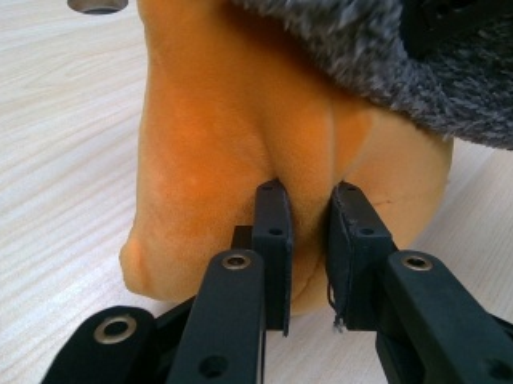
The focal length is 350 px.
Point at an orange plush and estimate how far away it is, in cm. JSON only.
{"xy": [250, 120], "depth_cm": 9.2}
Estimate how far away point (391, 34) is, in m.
0.085
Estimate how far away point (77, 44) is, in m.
0.262
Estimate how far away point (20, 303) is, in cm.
14.4
